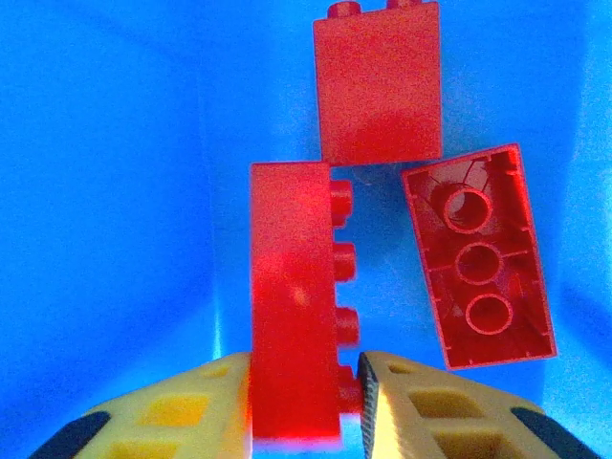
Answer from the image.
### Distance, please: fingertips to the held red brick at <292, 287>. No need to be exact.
3 centimetres

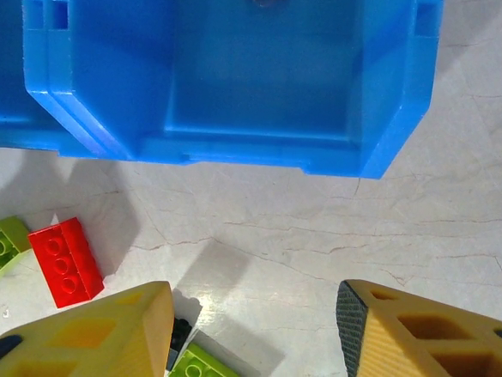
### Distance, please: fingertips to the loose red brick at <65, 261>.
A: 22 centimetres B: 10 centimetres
A

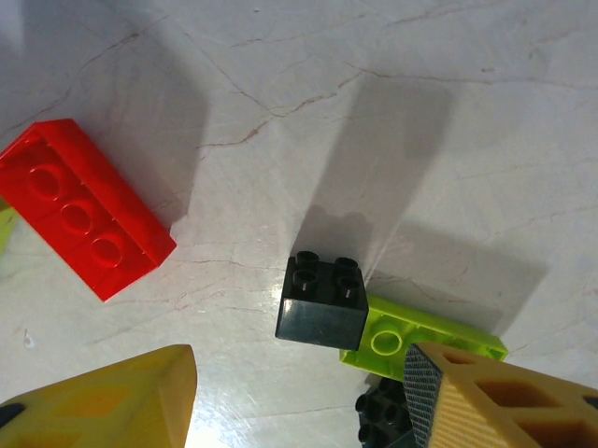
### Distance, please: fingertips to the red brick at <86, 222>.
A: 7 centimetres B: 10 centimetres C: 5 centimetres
B

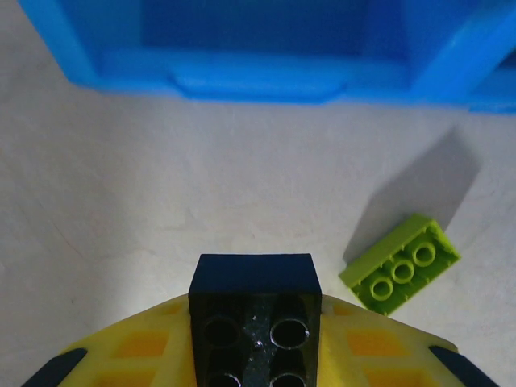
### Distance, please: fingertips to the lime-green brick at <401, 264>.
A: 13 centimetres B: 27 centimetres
A

